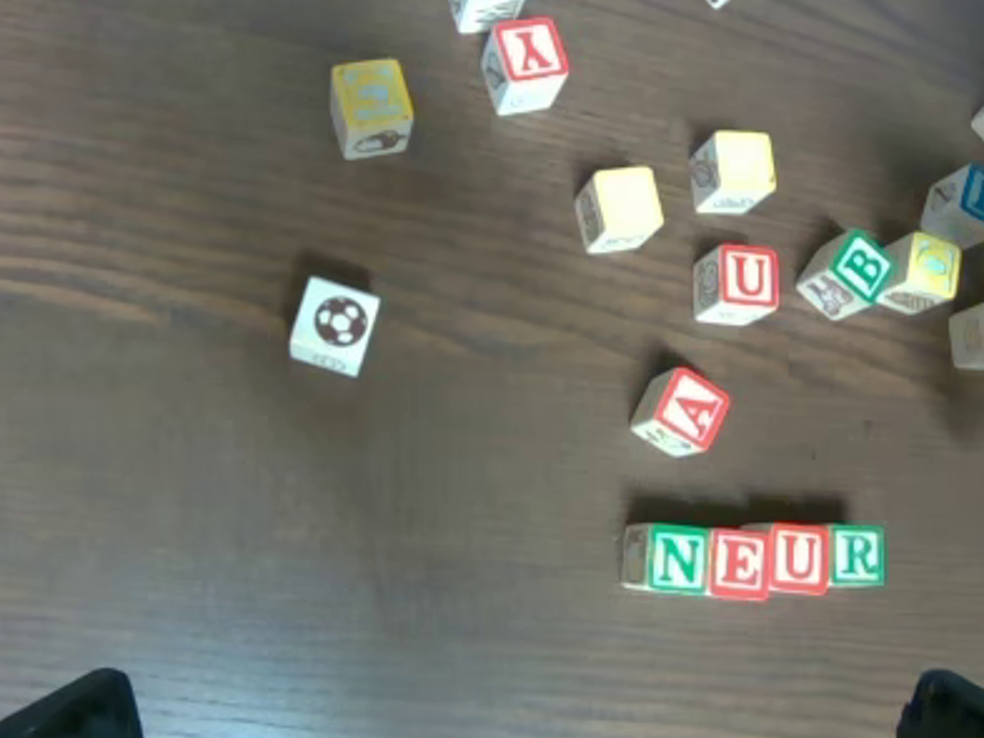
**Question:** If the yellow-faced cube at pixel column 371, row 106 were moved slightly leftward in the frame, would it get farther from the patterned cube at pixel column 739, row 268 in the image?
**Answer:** yes

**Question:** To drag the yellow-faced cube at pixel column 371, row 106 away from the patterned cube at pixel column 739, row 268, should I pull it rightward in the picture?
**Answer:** no

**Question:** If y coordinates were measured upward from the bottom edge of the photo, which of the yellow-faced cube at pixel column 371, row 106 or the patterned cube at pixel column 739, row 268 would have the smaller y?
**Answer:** the patterned cube

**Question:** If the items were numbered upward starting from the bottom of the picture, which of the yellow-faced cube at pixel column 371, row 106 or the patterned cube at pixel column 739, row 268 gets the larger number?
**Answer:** the yellow-faced cube

